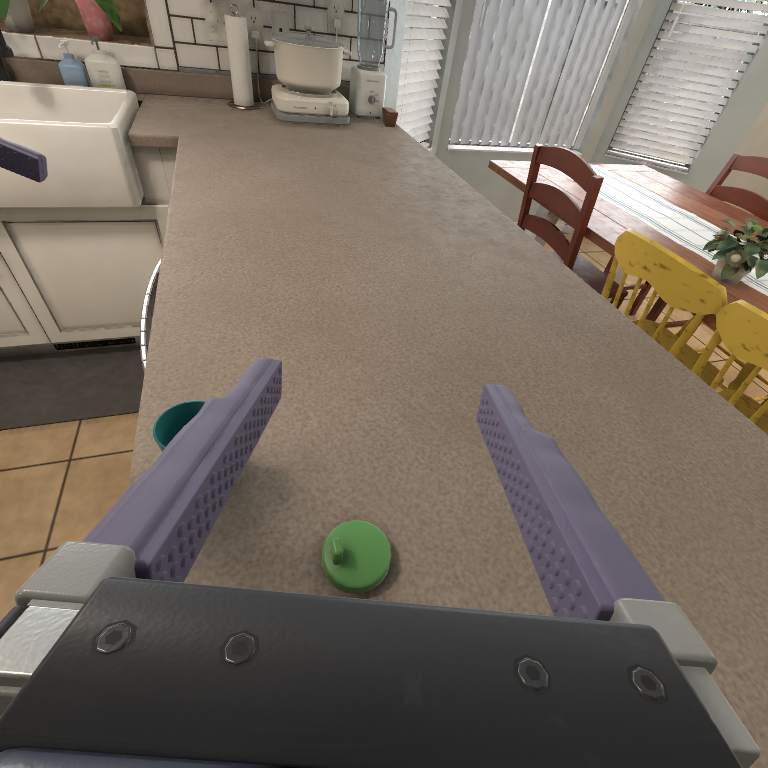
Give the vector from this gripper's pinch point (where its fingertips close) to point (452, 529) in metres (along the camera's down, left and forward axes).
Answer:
(0.158, -0.077, 0.287)

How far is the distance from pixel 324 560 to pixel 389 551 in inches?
2.56

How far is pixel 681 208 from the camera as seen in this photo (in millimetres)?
1905

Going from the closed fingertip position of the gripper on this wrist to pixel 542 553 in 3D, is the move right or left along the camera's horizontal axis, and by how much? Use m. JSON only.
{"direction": "right", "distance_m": 0.040}

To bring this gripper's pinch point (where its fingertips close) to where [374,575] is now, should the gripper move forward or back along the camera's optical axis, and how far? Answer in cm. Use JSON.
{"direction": "forward", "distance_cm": 22.6}

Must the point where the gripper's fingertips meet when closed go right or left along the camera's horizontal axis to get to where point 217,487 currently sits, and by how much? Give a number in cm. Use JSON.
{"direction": "left", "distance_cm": 4.0}

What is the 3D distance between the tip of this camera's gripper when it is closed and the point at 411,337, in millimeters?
542

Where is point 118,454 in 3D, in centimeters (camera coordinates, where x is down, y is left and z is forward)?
(26.0, 98.1, 151.9)

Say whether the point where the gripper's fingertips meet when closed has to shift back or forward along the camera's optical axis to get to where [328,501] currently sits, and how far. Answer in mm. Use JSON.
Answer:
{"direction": "forward", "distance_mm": 295}

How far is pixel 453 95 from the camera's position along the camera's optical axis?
8.593ft

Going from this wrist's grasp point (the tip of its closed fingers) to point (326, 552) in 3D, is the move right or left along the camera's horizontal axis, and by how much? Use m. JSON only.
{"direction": "left", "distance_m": 0.056}

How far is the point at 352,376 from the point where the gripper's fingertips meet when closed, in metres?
0.45

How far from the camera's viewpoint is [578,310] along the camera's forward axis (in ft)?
2.73

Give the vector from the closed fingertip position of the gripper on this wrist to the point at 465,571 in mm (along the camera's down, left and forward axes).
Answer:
(190, -85, 255)

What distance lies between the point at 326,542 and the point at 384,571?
0.210 feet

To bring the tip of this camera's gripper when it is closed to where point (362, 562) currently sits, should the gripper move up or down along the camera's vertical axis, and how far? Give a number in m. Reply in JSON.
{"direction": "down", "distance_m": 0.170}

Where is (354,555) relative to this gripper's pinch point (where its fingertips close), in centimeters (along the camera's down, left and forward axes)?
(16.5, 2.8, 23.4)

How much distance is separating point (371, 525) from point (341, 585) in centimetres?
6.6

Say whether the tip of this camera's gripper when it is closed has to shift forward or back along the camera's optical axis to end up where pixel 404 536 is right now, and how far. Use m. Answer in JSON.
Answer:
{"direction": "forward", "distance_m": 0.275}

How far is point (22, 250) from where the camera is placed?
4.814ft
